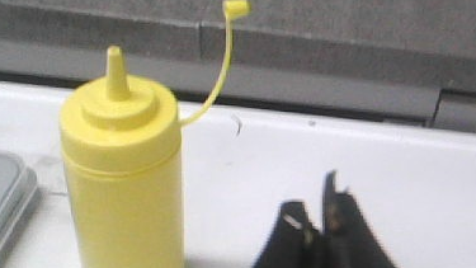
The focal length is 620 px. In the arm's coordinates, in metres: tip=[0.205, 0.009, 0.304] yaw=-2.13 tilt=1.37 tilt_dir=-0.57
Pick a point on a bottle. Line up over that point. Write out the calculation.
Bottle: pixel (122, 125)
Where the gripper would land: below the image
Gap right in the image ~ -0.092 m
Gap up in the image ~ 0.171 m
Image right, in the arm's axes = (cos(yaw), sin(yaw)) = (cos(-2.13), sin(-2.13)) = (-0.531, -0.848)
Image up, in the arm's axes = (-sin(yaw), cos(yaw)) = (0.848, -0.531)
Move = gap right * image right + gap up * image up = -0.092 * (-0.531, -0.848) + 0.171 * (0.848, -0.531) = (0.194, -0.013) m
Target = tip + move = (0.205, 0.009) + (0.194, -0.013) = (0.399, -0.004) m
Length of the move = sqrt(0.194**2 + (-0.013)**2) = 0.194 m
Lined up before the move (within 0.02 m)? 0.194 >= 0.02, so no
